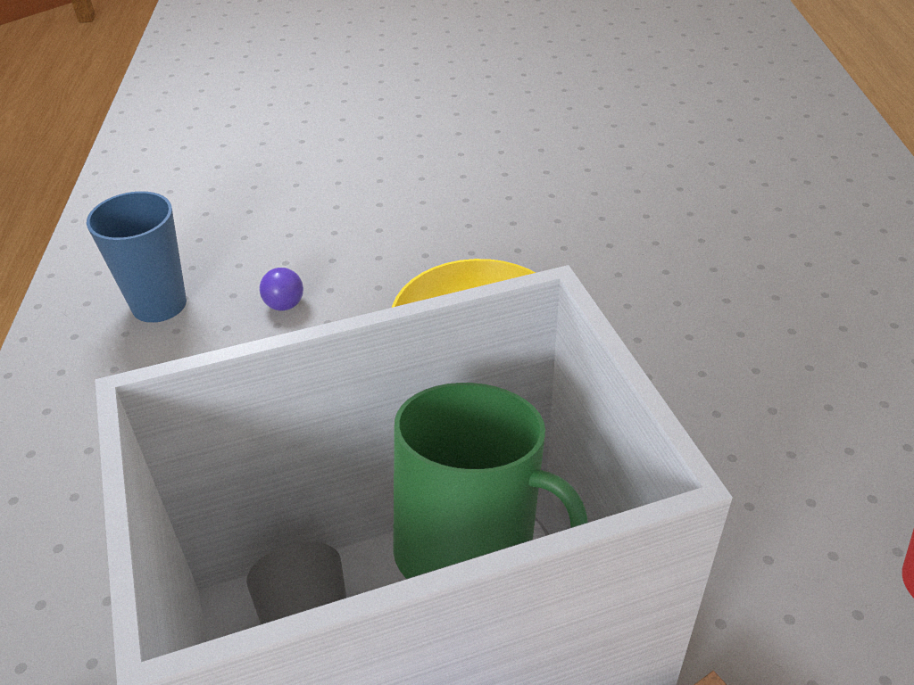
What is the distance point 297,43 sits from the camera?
4.404 feet

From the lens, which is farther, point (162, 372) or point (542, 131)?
point (542, 131)

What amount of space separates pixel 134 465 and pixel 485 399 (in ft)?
0.691

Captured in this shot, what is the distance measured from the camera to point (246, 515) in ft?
2.079

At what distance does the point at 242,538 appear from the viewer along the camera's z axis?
64.8cm

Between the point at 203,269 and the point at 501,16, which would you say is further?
the point at 501,16

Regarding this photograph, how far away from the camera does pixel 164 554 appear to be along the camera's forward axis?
548mm

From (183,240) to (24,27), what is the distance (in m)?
2.949

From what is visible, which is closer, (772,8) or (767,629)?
(767,629)

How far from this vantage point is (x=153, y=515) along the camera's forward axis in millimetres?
541

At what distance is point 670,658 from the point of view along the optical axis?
0.561 meters

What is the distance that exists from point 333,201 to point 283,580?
0.544 meters

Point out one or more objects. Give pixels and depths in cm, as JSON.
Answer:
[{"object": "mug", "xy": [468, 499], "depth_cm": 49.9}, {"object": "cup", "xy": [143, 254], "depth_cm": 82.9}]

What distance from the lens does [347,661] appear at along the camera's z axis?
0.434 meters

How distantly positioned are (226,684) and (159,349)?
1.676ft

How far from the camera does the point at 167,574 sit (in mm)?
538

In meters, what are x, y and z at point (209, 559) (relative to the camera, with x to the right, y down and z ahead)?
(-0.178, 0.156, 0.651)

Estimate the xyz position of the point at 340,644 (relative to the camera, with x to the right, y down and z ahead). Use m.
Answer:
(-0.054, 0.141, 0.422)
